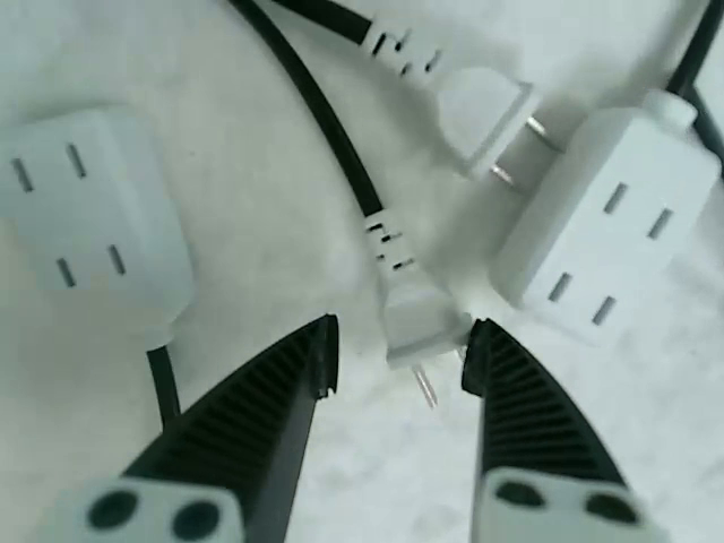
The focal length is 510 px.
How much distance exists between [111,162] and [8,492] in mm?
104

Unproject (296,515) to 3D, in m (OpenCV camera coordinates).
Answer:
(-0.023, 0.073, 0.153)

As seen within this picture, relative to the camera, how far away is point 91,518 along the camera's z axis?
0.070 meters

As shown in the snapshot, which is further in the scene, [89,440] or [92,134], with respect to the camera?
[89,440]

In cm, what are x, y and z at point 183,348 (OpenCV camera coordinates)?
(-5.1, 2.0, 13.5)

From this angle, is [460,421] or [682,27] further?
[460,421]

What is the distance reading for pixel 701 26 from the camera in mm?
113

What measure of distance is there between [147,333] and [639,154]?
12.2 centimetres

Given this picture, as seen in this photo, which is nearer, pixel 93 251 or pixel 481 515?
pixel 481 515

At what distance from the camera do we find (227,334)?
0.134m

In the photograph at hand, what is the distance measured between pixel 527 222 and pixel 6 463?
0.512ft

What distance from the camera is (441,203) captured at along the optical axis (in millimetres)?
127

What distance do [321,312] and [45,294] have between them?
0.069m

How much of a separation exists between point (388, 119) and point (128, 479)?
0.090m

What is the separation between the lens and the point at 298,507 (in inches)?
5.99

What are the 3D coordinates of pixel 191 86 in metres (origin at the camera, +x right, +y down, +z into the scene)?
(-0.042, -0.042, 0.117)

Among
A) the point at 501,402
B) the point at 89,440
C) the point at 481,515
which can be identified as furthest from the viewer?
the point at 89,440

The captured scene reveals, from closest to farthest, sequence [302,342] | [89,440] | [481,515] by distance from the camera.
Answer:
[481,515] → [302,342] → [89,440]

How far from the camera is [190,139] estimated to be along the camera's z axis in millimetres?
120

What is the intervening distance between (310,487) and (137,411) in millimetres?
53

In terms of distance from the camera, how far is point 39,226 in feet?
0.390

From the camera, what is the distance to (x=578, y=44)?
4.65 inches

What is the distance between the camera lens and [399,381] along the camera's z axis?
0.462 ft
